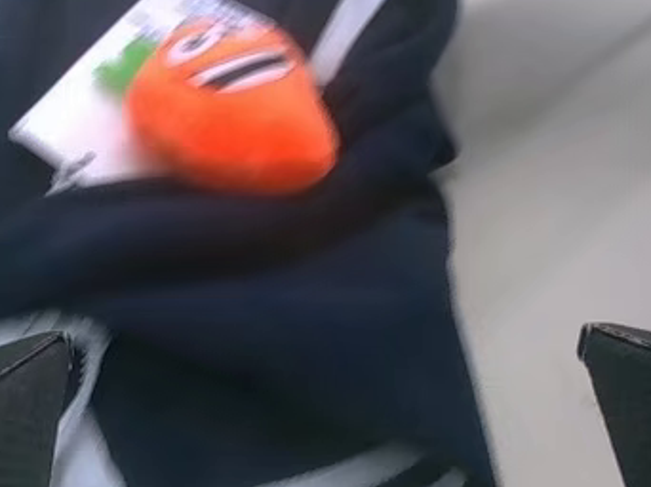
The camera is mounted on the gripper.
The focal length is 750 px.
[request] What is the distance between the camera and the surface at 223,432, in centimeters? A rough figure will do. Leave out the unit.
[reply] 20
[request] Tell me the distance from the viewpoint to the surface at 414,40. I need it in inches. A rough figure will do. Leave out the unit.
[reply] 11
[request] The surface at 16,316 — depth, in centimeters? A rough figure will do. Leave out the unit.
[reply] 21
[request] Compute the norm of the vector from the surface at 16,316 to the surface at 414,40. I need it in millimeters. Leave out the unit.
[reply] 168
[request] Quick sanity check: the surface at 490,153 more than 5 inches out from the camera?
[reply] Yes
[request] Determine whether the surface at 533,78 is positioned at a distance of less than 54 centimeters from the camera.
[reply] Yes
